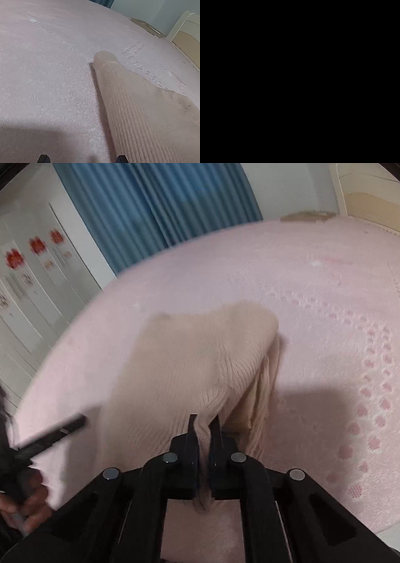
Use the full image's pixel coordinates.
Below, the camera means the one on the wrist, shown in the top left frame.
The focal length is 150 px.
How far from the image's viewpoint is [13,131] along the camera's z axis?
5.66 inches

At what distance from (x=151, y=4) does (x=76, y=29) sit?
2.110m

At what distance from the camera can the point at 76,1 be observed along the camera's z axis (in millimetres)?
1049

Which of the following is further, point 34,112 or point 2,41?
point 2,41

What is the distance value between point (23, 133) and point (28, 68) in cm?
12.4

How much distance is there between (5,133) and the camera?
0.137 m

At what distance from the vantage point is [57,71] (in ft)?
0.862

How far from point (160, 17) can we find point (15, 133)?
254.9 centimetres

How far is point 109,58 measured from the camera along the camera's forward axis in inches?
12.91

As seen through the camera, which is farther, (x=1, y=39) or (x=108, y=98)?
(x=1, y=39)

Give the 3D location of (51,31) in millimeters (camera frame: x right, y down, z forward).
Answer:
(-131, -148, 411)

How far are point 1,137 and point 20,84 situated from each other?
9.0 centimetres

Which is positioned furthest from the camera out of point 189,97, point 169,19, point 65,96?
point 169,19

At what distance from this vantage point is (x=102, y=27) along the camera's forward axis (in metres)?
0.684

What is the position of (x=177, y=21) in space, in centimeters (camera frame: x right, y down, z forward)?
(102.9, -85.8, 177.5)

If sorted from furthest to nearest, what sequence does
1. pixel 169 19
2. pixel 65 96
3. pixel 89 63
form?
1. pixel 169 19
2. pixel 89 63
3. pixel 65 96

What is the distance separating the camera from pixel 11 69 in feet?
0.722

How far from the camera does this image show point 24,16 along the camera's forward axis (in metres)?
0.444

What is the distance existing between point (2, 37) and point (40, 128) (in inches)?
9.77

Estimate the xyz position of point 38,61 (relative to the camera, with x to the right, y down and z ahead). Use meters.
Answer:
(-0.109, -0.040, 0.264)

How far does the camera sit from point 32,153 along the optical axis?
13.5cm

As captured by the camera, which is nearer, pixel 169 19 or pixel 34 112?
pixel 34 112

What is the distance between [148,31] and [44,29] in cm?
123.5
